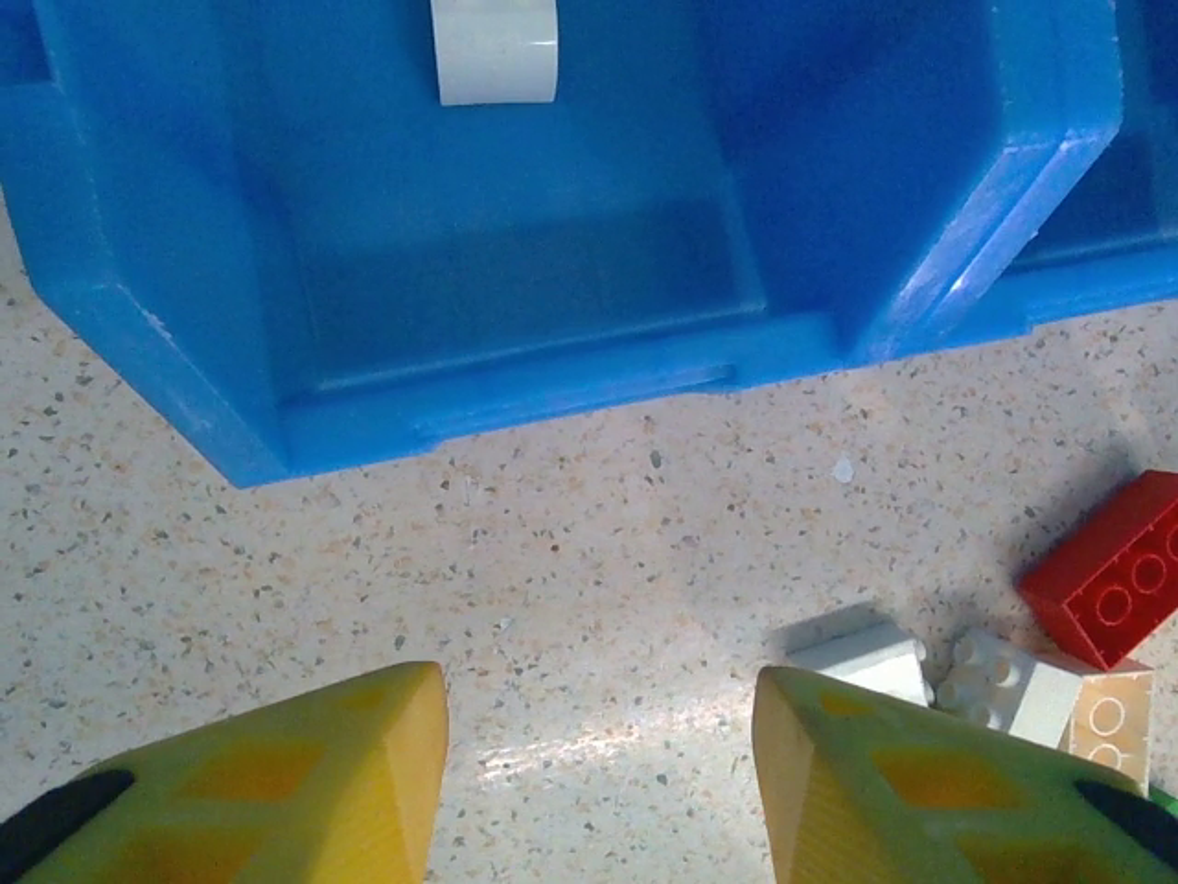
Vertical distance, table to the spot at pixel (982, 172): 106 mm
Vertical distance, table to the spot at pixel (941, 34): 101 mm
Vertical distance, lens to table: 214 mm
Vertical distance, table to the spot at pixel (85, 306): 107 mm
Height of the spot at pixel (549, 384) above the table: 54 mm
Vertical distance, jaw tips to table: 126 mm
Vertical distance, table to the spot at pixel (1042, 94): 112 mm
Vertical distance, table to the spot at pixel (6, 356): 0 mm
